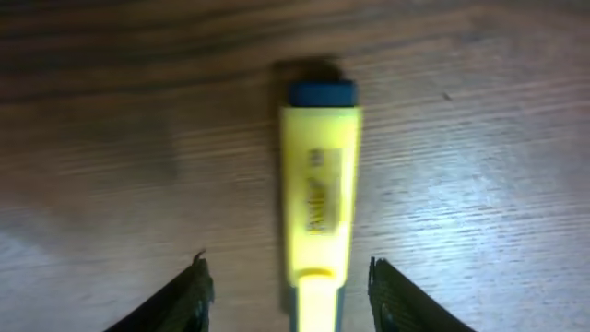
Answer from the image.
Q1. From the tips of the fingers, how far forward along the approach axis is the yellow highlighter @ (317, 203) in mm? Tell me briefly.
A1. Approx. 21 mm.

Q2. L/R offset to the yellow highlighter @ (317, 203) from the tips in mm? Tell me briefly.
A2. Close to 9 mm to the right.

